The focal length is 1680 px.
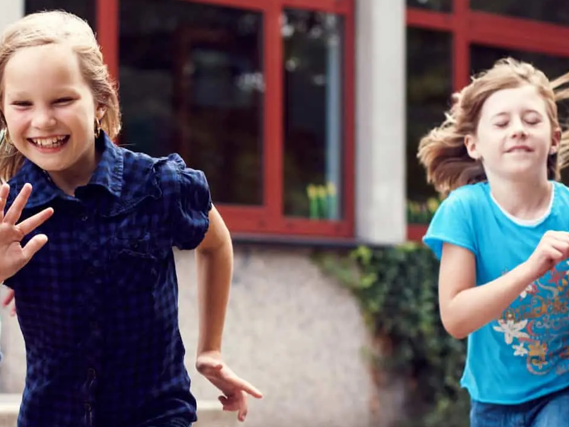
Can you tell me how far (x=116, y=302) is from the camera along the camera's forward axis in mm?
3507

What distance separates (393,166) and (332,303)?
134 centimetres

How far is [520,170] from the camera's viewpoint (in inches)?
177

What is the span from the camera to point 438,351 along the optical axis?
12598 millimetres

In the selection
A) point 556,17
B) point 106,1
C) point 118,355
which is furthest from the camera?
point 556,17

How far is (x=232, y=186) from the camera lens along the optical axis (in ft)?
40.4

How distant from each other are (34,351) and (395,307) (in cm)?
913

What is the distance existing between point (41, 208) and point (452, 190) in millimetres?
1717

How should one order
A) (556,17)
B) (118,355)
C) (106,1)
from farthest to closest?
(556,17) > (106,1) > (118,355)

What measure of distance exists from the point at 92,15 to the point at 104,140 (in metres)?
7.93

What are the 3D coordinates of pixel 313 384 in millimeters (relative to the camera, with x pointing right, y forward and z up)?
(208, 12157, -1236)

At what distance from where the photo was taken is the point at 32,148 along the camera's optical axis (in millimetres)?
3471

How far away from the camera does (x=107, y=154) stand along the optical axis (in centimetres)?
358

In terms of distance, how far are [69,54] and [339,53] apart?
31.9 feet

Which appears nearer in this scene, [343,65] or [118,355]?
[118,355]

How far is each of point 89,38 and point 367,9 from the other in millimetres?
9651

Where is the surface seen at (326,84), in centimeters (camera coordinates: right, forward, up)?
(32, 1308, 99)

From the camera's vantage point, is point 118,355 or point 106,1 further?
point 106,1

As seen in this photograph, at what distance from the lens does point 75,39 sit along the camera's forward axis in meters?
3.53

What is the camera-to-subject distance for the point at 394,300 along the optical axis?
12583mm

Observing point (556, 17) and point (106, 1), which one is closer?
point (106, 1)

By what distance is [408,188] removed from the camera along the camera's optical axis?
1331cm

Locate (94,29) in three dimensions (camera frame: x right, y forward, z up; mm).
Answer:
(-1294, 11442, 1253)
